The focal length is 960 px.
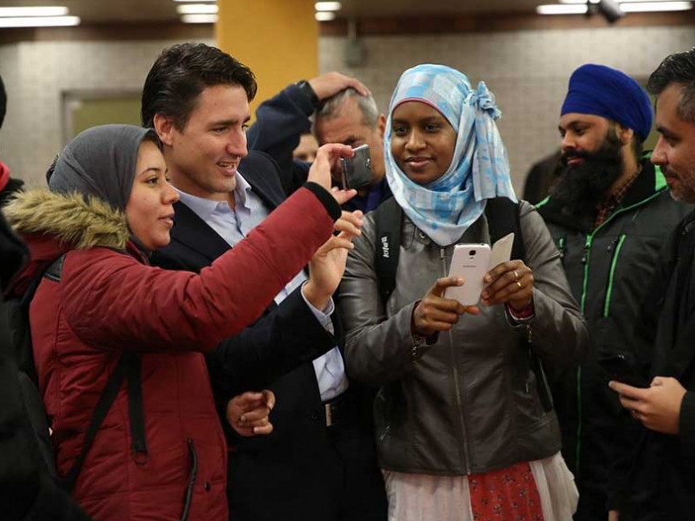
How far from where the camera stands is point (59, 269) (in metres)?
2.27

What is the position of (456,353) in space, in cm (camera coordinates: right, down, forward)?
(32, 28, 286)

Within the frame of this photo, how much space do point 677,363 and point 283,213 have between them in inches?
45.5

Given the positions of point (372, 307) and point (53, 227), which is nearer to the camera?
point (53, 227)

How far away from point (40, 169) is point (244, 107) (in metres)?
9.41

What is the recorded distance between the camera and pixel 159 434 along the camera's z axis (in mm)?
2209

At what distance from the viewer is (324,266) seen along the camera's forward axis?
8.14ft

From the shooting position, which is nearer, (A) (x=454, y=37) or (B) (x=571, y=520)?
(B) (x=571, y=520)

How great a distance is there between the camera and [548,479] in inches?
115

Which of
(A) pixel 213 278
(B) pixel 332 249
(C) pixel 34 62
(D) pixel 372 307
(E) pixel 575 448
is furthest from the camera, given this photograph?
(C) pixel 34 62

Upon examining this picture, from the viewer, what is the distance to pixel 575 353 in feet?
9.51

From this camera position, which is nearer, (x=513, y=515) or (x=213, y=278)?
(x=213, y=278)

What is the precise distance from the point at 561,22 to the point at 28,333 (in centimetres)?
1015

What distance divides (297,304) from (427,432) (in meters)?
0.64

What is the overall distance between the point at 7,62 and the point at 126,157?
33.1 ft

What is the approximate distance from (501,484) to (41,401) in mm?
1352

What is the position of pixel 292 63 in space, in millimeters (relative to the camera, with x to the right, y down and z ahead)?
(-404, -1437, 6973)

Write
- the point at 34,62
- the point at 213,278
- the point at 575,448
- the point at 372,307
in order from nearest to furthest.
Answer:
the point at 213,278
the point at 372,307
the point at 575,448
the point at 34,62

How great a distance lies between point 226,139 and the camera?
279 cm

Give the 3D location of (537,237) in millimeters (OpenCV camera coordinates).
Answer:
(594, -71, 2993)

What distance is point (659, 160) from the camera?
2700 mm

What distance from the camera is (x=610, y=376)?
9.00ft

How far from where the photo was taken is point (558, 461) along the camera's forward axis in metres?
2.96
